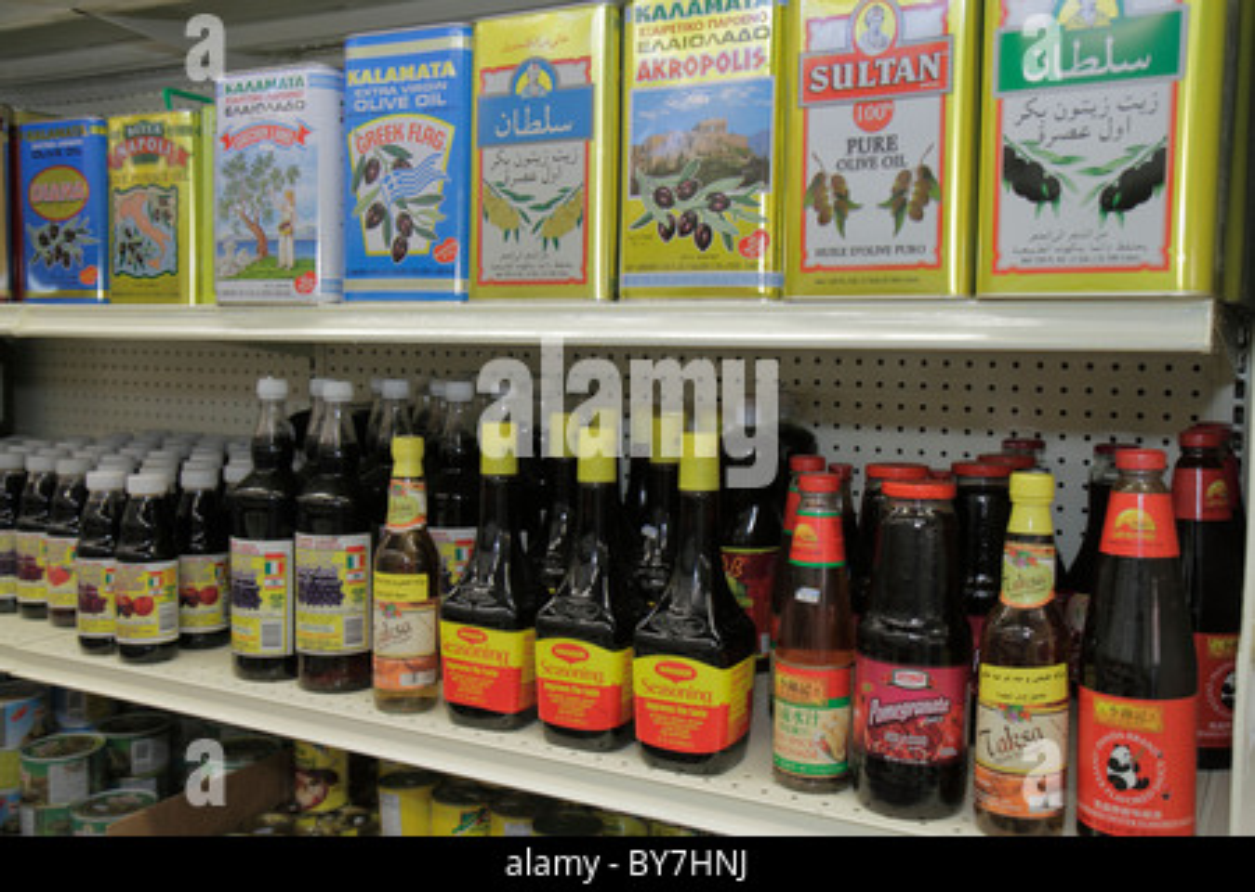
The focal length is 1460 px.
* **the bottle with red label near (1139, 670) width (real) (centimetres):** 8.1
* **the bottle with yellow label near (1024, 678) → the small bottle near (815, 648) length (centimetres):** 16.9
* **the bottle with red label near (1139, 670) length (centimetres):** 27.3
* **the small bottle near (815, 648) longest dimension (centimetres):** 24.9
* **physical length of the yellow olive oil tin near (157, 207) (centimetres):** 19.1
* **range to the yellow olive oil tin near (157, 207) (centimetres):** 147.2
